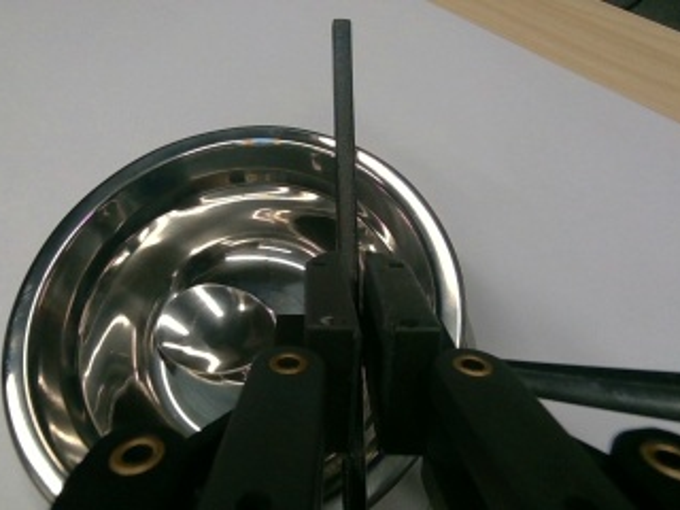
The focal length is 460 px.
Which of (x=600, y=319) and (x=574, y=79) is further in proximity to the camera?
(x=574, y=79)

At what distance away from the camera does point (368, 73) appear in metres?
0.26

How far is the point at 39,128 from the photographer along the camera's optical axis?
248 millimetres

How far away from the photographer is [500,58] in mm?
262

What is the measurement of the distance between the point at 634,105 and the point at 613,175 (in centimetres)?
5.0

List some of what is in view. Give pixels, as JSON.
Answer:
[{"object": "thin black stick", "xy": [343, 137]}]

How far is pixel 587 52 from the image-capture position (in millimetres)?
294

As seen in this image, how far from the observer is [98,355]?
15.2cm

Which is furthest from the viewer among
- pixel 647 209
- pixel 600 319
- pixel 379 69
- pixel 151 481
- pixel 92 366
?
pixel 379 69

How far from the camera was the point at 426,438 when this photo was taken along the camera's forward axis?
7.3 centimetres

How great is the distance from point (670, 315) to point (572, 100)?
4.63 inches

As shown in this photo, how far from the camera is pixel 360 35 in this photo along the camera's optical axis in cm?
27.6

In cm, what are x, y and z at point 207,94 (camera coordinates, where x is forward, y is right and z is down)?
(25.6, -7.5, -9.1)

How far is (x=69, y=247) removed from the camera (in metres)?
0.15

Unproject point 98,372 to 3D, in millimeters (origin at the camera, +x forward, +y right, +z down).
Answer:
(149, -81, 40)

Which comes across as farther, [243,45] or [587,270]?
[243,45]

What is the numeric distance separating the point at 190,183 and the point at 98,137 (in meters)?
0.11

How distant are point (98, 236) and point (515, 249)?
0.17m
